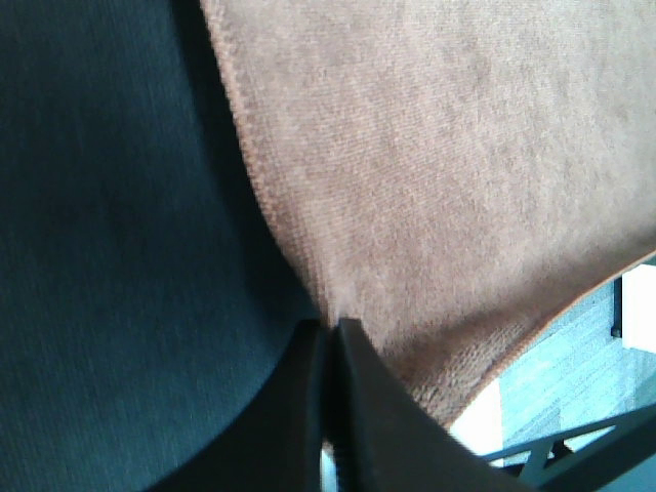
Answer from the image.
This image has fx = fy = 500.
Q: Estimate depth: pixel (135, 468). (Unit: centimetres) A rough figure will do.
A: 14 cm.
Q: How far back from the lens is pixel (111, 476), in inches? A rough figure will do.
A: 5 in.
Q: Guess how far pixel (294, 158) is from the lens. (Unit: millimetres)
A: 155 mm.
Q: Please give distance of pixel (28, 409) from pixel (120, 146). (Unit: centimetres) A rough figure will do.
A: 7 cm.
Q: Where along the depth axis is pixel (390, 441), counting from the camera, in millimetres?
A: 70 mm.
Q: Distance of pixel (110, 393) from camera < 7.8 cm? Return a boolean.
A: False
